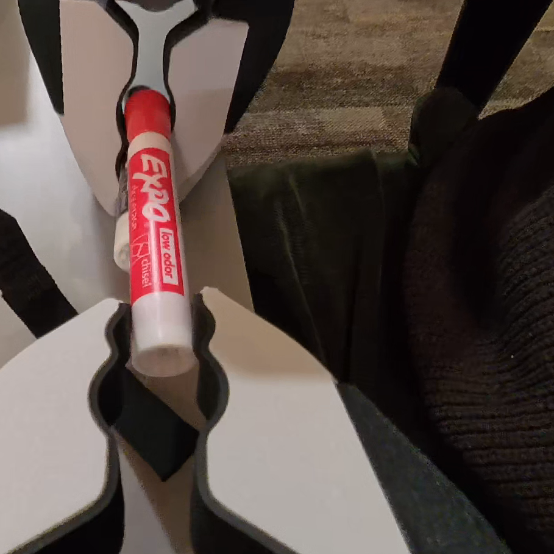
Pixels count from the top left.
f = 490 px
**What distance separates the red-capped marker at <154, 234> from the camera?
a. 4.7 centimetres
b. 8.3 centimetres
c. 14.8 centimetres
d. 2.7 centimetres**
c. 14.8 centimetres

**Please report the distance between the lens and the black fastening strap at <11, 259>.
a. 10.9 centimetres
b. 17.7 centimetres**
b. 17.7 centimetres

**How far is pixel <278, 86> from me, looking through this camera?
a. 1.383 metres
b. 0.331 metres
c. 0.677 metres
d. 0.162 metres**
a. 1.383 metres

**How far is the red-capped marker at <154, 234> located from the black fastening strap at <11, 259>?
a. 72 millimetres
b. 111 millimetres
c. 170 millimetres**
a. 72 millimetres

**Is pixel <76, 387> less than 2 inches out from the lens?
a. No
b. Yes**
a. No

